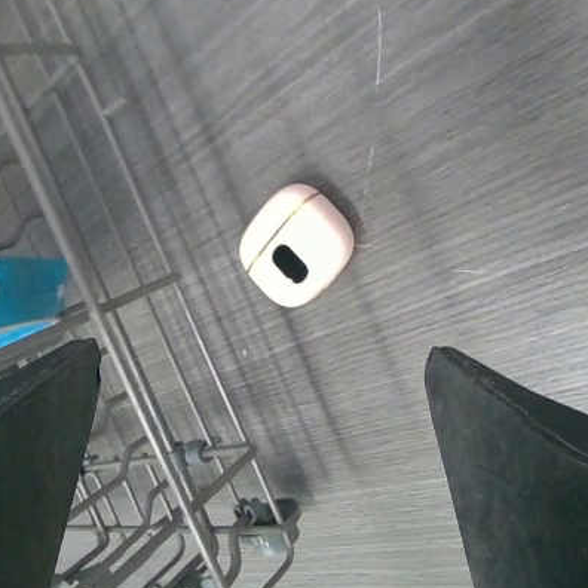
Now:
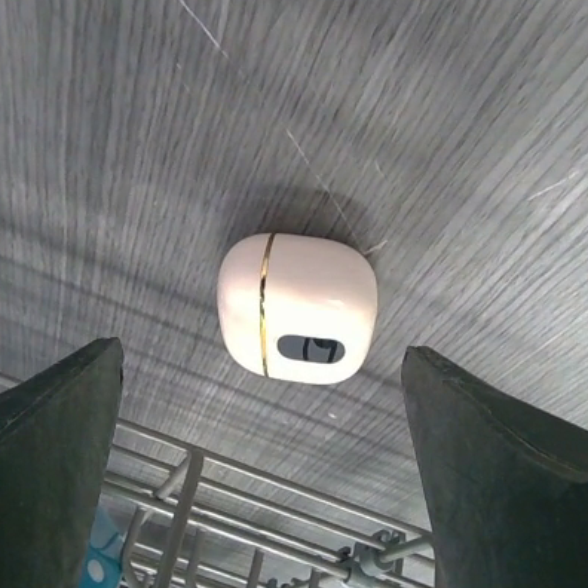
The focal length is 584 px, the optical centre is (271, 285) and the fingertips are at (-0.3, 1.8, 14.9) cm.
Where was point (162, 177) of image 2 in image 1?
[293, 124]
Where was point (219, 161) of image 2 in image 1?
[327, 138]
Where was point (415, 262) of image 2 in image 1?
[374, 269]
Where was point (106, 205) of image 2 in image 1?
[250, 117]
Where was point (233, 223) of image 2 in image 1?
[304, 177]
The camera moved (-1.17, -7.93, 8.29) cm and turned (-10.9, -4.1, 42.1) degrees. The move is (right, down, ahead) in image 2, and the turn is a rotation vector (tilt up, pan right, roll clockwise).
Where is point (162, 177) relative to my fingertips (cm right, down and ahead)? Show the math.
Same point in image 1: (293, 124)
Lens distortion: small
Without the rotation = (293, 124) rotated by (10.9, 4.1, -42.1) degrees = (172, 21)
Parallax in y = 21 - 177 = -156 px
Pixels from centre = 21 - 285 = -264 px
Depth = (focal length · move down - pixels from centre · move ahead) / parallax = (584 · (-7.93) - (-264) · 8.29) / (-156) = (-4631.12 - (-2188.56)) / (-156) = -2442.56 / (-156) = 15.7 cm
Right of the camera = (x - centre x) · depth / focal length = (162 - 271) · 15.7 / 584 = -2.9 cm
Down from the camera = (y - centre y) · depth / focal length = (177 - 285) · 15.7 / 584 = -2.9 cm
From the fingertips = (right, down, depth) - fingertips = (-2.9, -2.9, 15.7) - (-0.3, 1.8, 14.9) = (-2.6, -4.7, 0.8) cm
Between the fingers? no
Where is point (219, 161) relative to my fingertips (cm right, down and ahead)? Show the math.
Same point in image 1: (327, 138)
Lens distortion: small
Without the rotation = (327, 138) rotated by (10.9, 4.1, -42.1) degrees = (208, 7)
Parallax in y = 7 - 161 = -154 px
Pixels from centre = 7 - 285 = -278 px
Depth = (focal length · move down - pixels from centre · move ahead) / parallax = (584 · (-7.93) - (-278) · 8.29) / (-154) = (-4631.12 - (-2304.62)) / (-154) = -2326.5 / (-154) = 15.1 cm
Right of the camera = (x - centre x) · depth / focal length = (219 - 271) · 15.1 / 584 = -1.3 cm
Down from the camera = (y - centre y) · depth / focal length = (161 - 285) · 15.1 / 584 = -3.2 cm
From the fingertips = (right, down, depth) - fingertips = (-1.3, -3.2, 15.1) - (-0.3, 1.8, 14.9) = (-1.0, -5.0, 0.2) cm
Between the fingers? no
